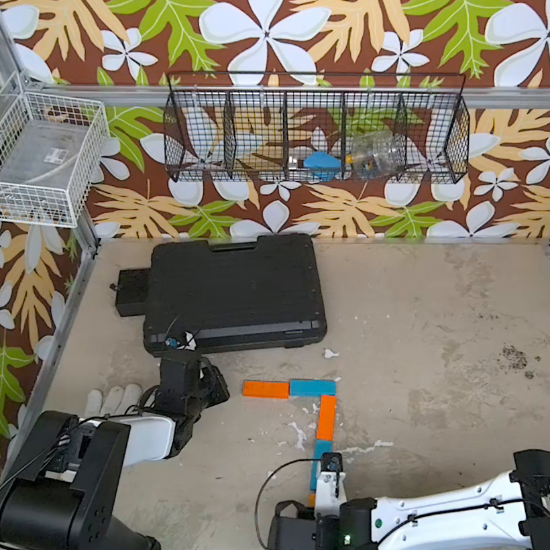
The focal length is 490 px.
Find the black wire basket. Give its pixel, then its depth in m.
(257, 127), 0.983 m
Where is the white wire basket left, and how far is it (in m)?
(29, 158), 0.865 m
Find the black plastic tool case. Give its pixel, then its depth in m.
(194, 298), 1.023 m
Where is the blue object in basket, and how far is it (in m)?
(324, 166), 0.946 m
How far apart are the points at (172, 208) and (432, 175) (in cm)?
61.9
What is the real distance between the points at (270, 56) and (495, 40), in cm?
40.8
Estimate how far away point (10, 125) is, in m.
0.875
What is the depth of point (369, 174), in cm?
92.8
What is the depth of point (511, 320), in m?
1.089
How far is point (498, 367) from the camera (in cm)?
101.3
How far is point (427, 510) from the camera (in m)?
0.519
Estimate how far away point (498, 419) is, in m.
0.941
